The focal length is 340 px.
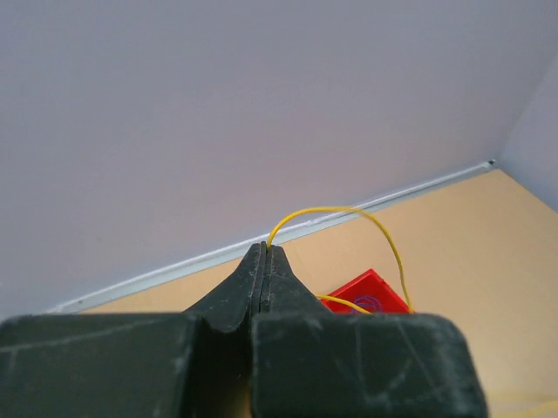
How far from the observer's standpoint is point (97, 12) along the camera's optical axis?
360mm

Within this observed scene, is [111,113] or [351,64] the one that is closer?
[111,113]

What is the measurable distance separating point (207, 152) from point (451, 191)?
0.610 m

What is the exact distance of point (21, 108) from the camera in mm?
400

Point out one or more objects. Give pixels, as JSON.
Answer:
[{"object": "yellow wire", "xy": [331, 208]}]

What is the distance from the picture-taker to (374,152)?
70.5cm

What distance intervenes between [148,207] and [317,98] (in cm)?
33.9

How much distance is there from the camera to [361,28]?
496mm

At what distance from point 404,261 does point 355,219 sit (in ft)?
0.473

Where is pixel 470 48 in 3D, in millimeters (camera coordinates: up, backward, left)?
(296, -602, -337)

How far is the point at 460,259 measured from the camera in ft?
2.306

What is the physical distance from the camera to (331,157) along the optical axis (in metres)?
0.668

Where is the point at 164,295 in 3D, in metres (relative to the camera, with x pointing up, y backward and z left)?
(-0.160, -0.664, 0.229)

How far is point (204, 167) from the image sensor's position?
0.570 m

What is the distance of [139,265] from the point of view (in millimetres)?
677

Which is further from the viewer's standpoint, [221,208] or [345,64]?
[221,208]

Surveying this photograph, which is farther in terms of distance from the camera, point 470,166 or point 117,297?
point 470,166

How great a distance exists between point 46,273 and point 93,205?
18.1 centimetres
